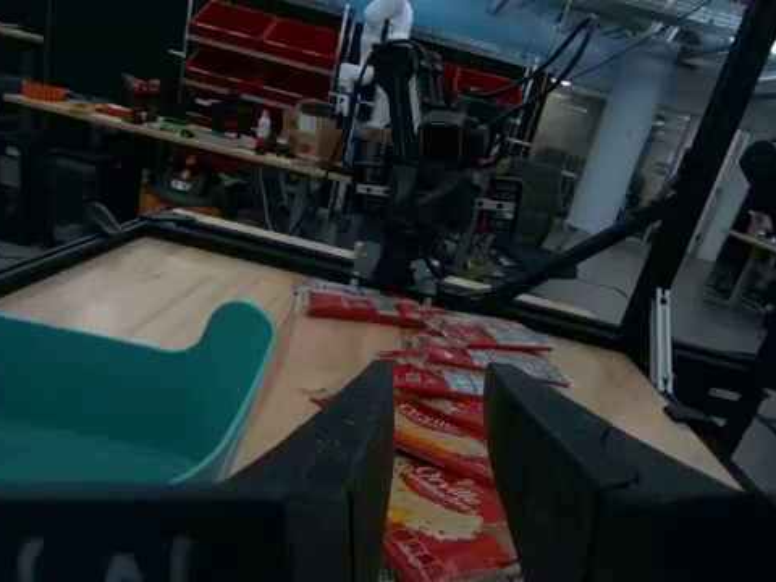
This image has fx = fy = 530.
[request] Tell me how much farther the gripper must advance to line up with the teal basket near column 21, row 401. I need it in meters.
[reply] Approx. 0.183 m.
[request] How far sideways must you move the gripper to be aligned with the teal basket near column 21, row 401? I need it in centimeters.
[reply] My estimate is 24.4 cm to the left.
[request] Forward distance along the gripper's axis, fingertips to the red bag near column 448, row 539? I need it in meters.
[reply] About 0.123 m, forward only.
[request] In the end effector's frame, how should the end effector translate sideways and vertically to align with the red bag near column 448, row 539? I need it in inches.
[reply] Move 0.7 in to the right and 6.5 in down.
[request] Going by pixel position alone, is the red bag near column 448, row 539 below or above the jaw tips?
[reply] The red bag near column 448, row 539 appears below the jaw tips in the photo.
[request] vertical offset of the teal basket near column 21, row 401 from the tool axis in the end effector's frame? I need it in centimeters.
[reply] Move 11.6 cm down.
